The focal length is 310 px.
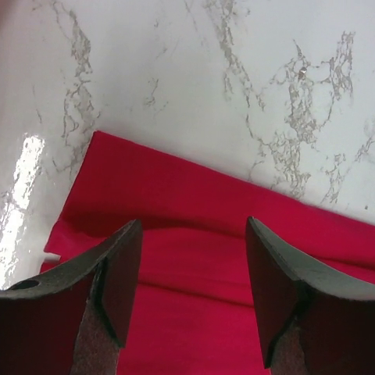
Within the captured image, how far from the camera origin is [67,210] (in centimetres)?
18.7

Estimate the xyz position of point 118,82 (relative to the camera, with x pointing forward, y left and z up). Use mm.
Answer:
(191, 43, 65)

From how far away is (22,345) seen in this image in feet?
0.179

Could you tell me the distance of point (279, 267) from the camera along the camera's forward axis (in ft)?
0.296

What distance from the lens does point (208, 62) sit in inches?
8.08

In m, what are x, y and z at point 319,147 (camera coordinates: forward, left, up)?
(0.244, -0.106, 0.032)

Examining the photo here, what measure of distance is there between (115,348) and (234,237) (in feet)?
0.458

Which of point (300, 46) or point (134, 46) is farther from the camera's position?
point (300, 46)

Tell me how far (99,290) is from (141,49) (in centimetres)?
15.7

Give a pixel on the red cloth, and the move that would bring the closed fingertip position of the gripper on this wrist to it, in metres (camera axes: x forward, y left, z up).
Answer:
(199,234), offset (0.068, -0.006, -0.014)

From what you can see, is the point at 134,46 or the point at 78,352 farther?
the point at 134,46

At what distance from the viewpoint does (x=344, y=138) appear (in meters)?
0.250

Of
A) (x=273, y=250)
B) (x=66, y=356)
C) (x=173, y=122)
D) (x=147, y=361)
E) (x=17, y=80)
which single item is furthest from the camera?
(x=147, y=361)

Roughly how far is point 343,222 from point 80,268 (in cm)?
23.8

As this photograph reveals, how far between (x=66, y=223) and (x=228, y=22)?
0.548 ft

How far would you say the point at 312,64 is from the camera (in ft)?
0.752

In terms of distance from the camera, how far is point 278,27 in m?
0.216

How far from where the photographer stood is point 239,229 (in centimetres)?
23.0
